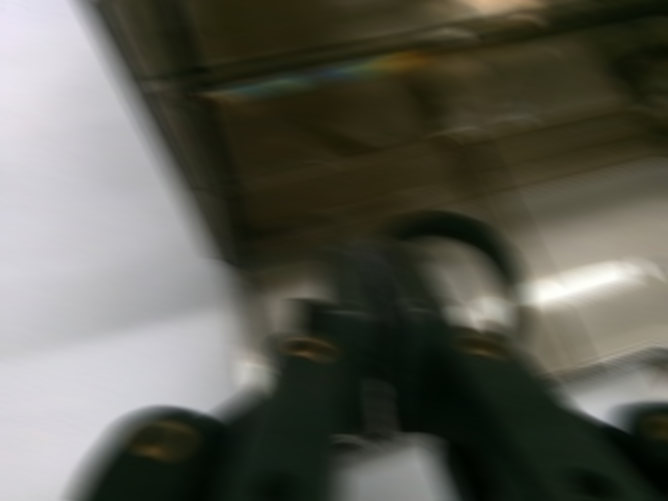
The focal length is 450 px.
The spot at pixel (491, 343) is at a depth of 0.072 m.
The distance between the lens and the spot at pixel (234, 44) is 0.069 m.
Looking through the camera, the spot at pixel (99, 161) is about 0.145 m away.
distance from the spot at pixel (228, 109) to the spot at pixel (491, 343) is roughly 0.060 m
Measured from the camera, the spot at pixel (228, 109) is 0.080 m away.
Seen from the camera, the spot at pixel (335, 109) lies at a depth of 0.088 m.
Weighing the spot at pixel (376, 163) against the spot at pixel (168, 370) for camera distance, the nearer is the spot at pixel (168, 370).
